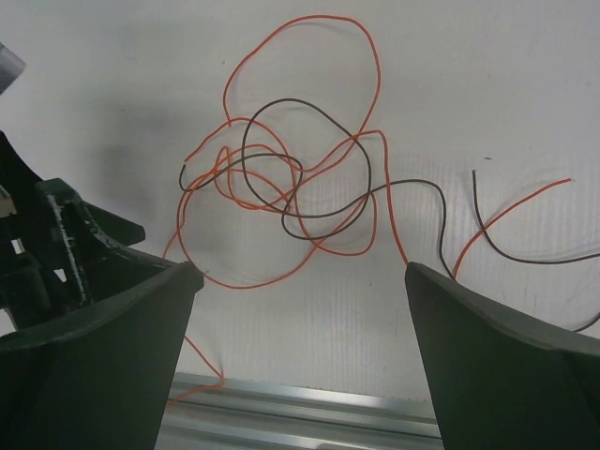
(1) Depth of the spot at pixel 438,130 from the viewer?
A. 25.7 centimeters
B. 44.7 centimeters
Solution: A
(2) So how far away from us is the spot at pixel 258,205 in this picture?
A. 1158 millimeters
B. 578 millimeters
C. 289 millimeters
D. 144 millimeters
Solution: C
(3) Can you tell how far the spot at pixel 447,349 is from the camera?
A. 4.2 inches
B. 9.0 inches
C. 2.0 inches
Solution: A
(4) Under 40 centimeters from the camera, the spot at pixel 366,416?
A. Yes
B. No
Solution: A
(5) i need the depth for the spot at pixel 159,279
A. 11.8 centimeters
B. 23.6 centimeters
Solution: A
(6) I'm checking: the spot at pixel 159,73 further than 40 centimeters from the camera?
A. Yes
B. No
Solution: B
